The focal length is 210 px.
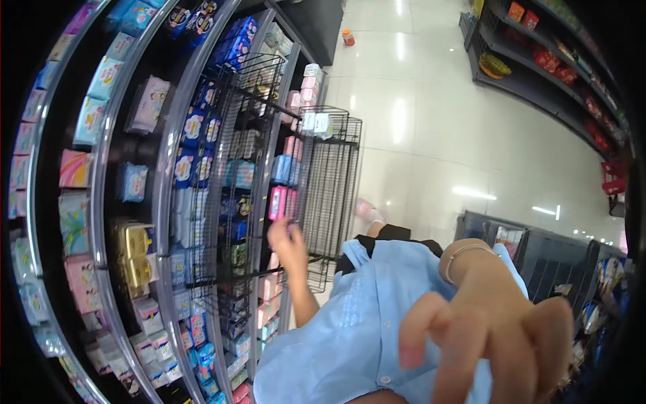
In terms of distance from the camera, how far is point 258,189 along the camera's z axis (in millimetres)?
1010

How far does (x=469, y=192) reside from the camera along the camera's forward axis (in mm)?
1157

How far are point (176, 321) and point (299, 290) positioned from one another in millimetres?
541

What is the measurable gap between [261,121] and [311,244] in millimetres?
761

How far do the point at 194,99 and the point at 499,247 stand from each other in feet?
3.42

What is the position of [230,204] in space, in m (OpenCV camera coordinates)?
(-0.443, -0.025, 0.887)

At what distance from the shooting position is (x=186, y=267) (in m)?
0.63

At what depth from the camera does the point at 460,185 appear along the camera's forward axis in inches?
45.52

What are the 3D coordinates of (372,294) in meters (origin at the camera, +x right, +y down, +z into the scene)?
(0.072, 0.128, 0.291)

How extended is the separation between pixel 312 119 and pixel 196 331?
1.14 metres

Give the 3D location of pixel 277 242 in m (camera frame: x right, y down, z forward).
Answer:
(-0.105, 0.072, 0.443)

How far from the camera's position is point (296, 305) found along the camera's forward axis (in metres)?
0.42

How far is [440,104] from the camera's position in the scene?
104.6 cm

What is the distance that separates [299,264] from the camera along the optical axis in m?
0.43

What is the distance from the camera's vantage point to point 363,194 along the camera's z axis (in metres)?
1.35

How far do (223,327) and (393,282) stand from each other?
1.12 meters

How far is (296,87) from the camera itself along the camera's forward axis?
1.18 meters

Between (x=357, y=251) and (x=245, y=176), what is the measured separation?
67.7 cm
